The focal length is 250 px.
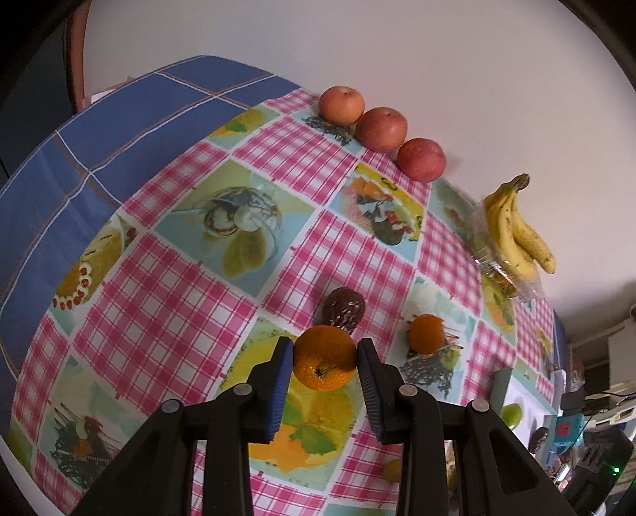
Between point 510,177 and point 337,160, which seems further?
point 510,177

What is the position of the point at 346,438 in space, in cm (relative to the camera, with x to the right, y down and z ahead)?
(2.0, 13.2, 17.2)

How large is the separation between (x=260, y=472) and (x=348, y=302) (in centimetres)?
15.3

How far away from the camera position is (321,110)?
1.015ft

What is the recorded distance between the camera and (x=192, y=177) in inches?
8.14

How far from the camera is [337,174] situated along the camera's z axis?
273 mm

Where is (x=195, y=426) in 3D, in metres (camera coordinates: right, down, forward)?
(-0.039, 0.045, 0.058)

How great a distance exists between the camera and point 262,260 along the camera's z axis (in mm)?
204

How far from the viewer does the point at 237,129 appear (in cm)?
24.9

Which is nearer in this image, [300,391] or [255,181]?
[300,391]

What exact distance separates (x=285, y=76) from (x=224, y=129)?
237 millimetres

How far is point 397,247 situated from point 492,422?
230 mm

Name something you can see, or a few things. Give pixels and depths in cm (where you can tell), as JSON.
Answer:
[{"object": "dark brown wrinkled fruit", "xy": [344, 307], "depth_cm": 18.6}, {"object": "blue cloth", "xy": [119, 131]}]

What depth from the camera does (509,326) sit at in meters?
0.304

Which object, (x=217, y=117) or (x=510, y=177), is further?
(x=510, y=177)

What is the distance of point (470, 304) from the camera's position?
279mm

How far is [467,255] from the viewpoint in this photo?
325mm

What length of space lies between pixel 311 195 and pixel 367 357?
0.640ft
